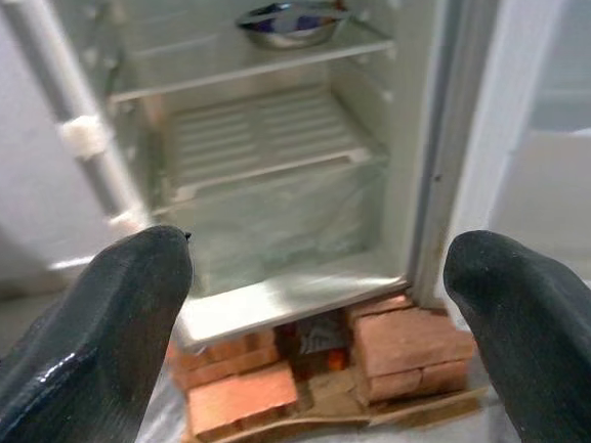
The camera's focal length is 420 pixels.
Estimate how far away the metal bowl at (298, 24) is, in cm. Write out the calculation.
Real size ≈ 13.8 cm
Endpoints: (243, 30), (347, 19)
Size in pixels = √((347 - 243)² + (30 - 19)²) = 105 px
Distance from the camera = focal length × real size / size in pixels = 420 × 13.8 / 105 = 55.2 cm
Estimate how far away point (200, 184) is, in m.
0.61
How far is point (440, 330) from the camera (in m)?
0.73
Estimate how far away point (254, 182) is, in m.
0.62
